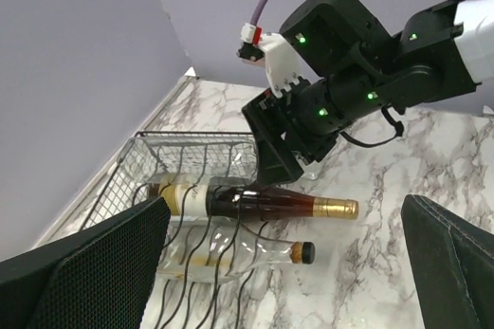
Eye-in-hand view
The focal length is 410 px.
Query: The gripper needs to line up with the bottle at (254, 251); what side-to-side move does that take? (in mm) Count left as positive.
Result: +61
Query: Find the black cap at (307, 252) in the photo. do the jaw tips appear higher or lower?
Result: higher
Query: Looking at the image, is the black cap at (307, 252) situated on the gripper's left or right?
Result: right
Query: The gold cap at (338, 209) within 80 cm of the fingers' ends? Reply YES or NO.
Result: YES
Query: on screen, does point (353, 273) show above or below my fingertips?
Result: below
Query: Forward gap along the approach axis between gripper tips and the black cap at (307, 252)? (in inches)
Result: 6.2
